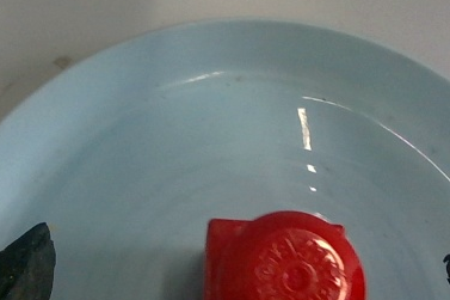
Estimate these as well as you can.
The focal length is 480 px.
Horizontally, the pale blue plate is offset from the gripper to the left.
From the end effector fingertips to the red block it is 2.0 cm.
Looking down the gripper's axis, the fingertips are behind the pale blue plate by 5.0 cm.
